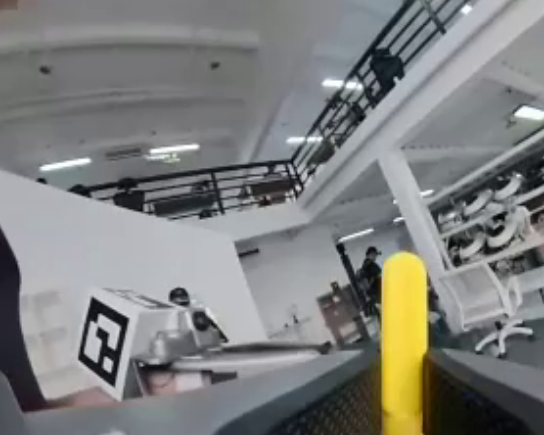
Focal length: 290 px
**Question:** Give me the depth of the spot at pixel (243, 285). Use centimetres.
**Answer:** 331.6 cm

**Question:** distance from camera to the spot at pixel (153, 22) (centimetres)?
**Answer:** 510.2 cm

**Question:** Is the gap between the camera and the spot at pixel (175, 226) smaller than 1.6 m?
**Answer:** No

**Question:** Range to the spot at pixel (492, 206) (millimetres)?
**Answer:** 2195 mm

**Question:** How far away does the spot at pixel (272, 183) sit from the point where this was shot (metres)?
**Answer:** 5.956 m

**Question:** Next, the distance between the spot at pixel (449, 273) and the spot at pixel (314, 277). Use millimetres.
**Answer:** 4304 mm

